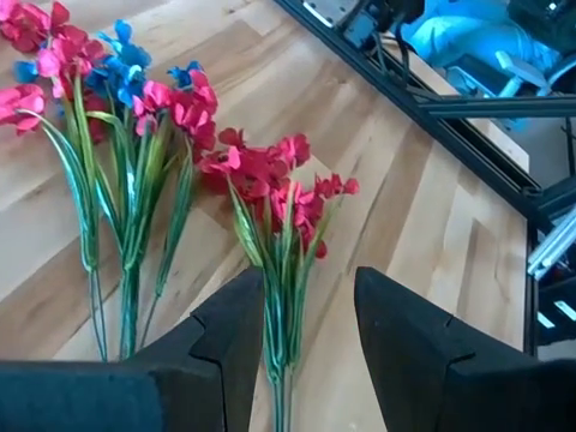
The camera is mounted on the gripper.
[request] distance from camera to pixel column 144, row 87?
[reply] 0.286 m
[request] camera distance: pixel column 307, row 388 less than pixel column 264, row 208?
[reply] yes
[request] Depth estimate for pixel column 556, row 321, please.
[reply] 0.649 m
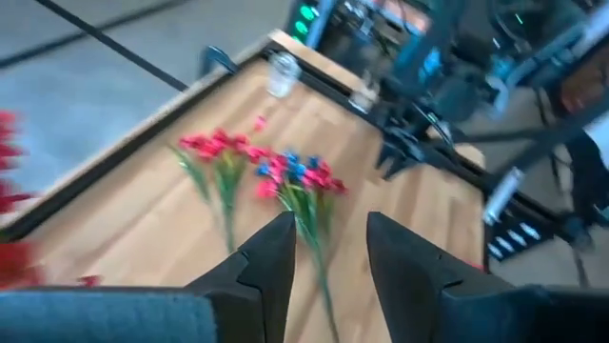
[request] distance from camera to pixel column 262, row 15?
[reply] 2.689 m
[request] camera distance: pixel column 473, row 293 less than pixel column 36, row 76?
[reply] yes
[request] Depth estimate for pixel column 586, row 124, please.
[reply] 0.640 m
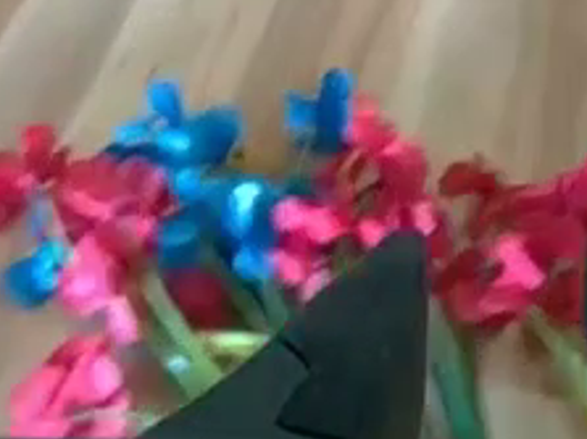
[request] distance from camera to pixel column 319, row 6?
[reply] 0.390 m
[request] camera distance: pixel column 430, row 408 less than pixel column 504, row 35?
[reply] yes
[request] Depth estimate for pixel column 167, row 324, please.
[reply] 0.280 m
